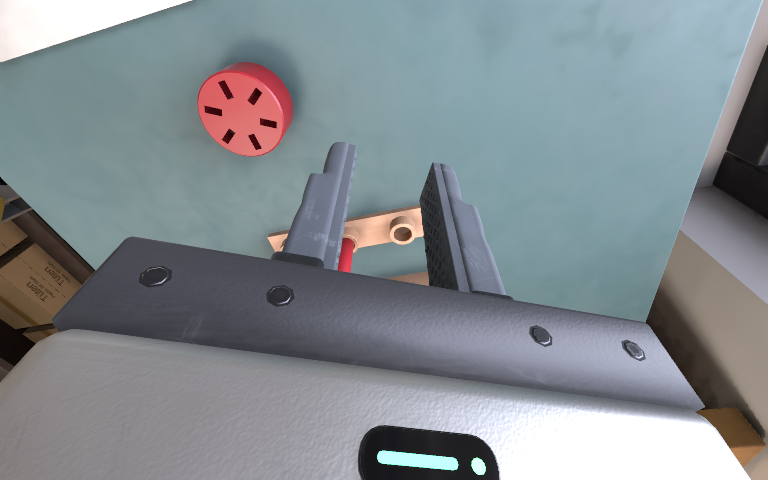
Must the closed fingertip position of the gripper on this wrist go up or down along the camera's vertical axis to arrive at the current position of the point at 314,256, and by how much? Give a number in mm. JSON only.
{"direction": "down", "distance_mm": 34}

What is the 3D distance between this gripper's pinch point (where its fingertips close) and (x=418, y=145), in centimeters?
11.5

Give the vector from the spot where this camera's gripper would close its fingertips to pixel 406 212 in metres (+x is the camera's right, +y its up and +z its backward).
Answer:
(0.016, -0.006, -0.134)

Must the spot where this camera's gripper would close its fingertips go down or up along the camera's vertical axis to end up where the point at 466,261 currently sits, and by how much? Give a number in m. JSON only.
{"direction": "down", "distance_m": 0.036}

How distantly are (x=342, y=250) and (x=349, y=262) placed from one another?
0.043 ft

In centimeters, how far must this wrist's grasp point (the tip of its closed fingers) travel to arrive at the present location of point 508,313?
9.5

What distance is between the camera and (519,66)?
22.1 centimetres

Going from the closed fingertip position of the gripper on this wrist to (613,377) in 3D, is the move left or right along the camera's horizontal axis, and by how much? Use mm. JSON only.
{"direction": "right", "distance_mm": 40}

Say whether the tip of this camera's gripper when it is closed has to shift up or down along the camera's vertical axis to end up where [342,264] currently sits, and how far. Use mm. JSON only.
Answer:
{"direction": "down", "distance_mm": 48}

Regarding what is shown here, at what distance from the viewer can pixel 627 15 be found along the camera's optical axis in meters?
0.204

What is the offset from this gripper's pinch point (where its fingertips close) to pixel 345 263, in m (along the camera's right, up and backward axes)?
(-0.032, -0.048, -0.112)

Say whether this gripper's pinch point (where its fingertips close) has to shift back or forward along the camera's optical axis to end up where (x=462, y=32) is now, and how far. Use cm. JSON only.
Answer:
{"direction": "forward", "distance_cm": 6.0}

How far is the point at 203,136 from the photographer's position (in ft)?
0.824

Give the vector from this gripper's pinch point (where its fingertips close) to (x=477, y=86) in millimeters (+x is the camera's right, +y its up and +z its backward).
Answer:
(61, 74, -79)

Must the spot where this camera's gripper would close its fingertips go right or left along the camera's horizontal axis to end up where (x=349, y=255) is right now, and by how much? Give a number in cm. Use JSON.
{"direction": "left", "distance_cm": 3.0}

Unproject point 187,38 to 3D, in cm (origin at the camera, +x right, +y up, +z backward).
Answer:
(-12.4, 12.7, -21.3)

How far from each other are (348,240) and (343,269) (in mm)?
36

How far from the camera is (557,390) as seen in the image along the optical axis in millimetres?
59

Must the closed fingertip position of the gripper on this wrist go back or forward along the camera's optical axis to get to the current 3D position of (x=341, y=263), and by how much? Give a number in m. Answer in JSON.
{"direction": "forward", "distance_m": 0.111}
